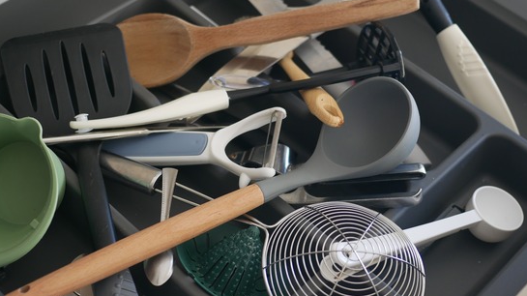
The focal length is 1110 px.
the wooden spoon near (190, 42) range from camera ... 816 mm
the green plastic strainer range from camera ... 734 mm
the stainless steel utensil near (164, 258) camera range ... 712 mm
pixel (366, 169) camera range ... 746 mm
camera depth of the white measuring scoop ... 767 mm
viewer distance to the gray silicone spoon near (331, 161) ... 759 mm
relative depth pixel (56, 98) wrt pixel (67, 282) ... 106 mm
distance camera to pixel (6, 202) ... 744 mm
